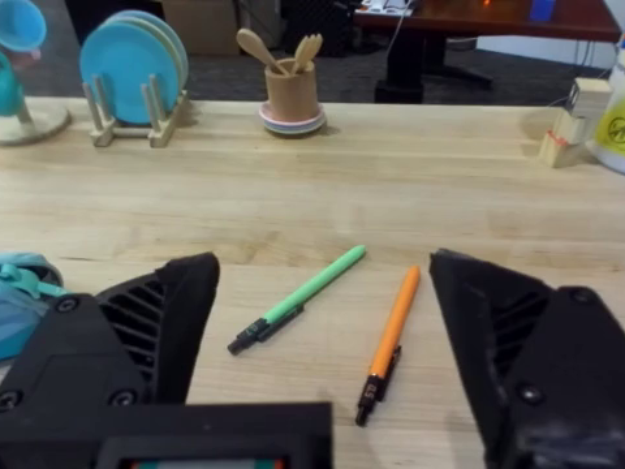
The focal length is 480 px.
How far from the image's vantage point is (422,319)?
0.358m

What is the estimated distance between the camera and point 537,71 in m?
2.663

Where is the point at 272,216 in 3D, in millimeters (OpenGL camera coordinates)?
(-38, 17, -455)

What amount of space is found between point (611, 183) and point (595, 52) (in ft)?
8.688

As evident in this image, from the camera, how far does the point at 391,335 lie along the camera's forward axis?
33.8 cm

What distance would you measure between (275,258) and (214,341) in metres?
0.095

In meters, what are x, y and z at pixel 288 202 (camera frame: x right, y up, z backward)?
(-0.024, 0.032, -0.473)

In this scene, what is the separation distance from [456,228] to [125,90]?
0.411m

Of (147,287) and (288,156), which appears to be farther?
(288,156)

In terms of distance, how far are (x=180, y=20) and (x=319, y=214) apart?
2993mm

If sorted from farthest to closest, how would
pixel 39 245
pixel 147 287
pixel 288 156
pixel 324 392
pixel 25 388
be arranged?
1. pixel 288 156
2. pixel 39 245
3. pixel 324 392
4. pixel 147 287
5. pixel 25 388

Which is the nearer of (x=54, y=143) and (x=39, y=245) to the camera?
(x=39, y=245)

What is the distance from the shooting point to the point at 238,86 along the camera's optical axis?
2.740m

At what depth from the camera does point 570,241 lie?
0.420 m

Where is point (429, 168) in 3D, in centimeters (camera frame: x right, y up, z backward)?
(12.6, 7.1, -51.3)

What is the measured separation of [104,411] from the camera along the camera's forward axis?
0.346 ft

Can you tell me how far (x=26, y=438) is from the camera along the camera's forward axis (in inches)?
3.99

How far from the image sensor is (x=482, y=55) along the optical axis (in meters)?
2.885

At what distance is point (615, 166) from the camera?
0.498 meters

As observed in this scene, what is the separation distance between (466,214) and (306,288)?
0.599 feet

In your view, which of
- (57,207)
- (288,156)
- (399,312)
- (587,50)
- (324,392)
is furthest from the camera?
(587,50)

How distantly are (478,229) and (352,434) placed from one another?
230mm
